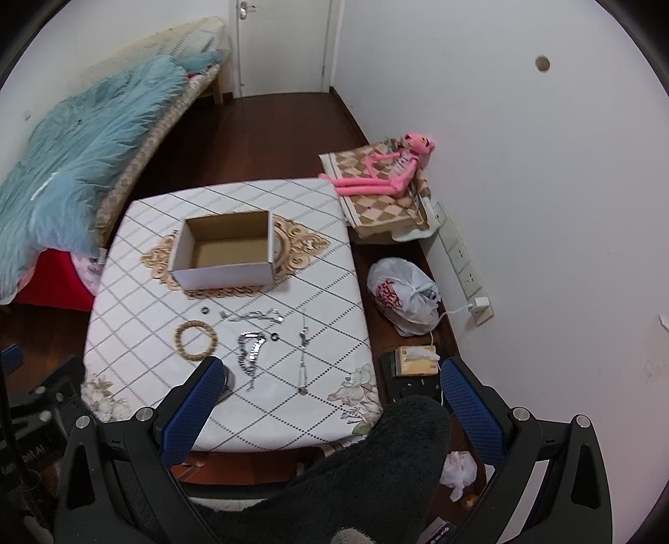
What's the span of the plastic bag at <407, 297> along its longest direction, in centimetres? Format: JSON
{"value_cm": 31.3}
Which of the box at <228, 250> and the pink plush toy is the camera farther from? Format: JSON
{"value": "pink plush toy"}
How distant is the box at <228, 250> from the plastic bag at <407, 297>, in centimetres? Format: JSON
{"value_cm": 54.0}
